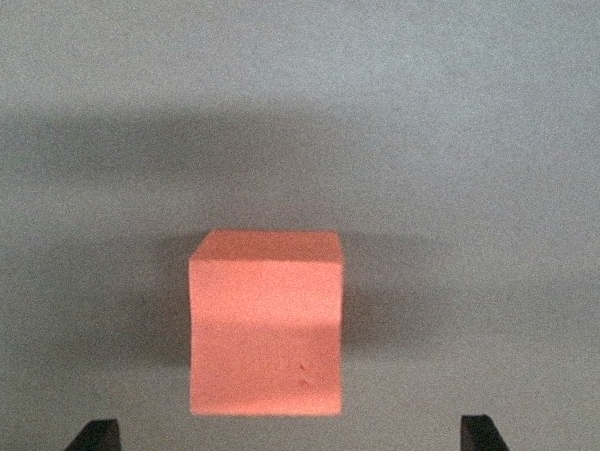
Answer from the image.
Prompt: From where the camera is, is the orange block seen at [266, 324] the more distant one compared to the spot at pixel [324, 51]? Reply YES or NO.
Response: NO.

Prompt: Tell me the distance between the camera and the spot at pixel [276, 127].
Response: Around 26.4 centimetres.

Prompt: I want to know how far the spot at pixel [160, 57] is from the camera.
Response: Around 25.7 centimetres.

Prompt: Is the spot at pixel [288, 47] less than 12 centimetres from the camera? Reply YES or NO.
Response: NO.

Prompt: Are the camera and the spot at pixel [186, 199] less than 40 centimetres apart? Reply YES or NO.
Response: YES.

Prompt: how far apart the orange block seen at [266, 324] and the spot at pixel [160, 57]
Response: Around 12.7 centimetres.

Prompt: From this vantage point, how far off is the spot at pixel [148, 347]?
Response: Around 28.7 centimetres.

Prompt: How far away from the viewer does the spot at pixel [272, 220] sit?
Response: Around 27.3 centimetres.

